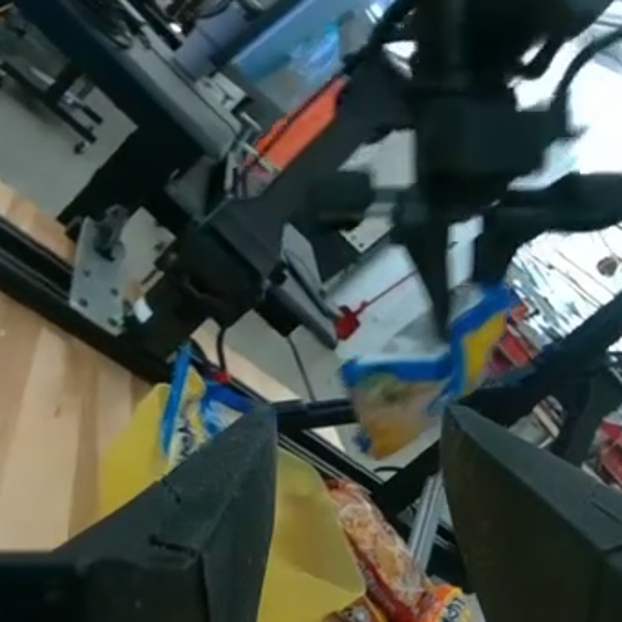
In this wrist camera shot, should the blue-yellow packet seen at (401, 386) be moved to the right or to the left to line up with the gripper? left
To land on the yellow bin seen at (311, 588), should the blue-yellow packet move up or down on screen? down
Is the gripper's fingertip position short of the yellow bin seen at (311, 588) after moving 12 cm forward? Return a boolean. true
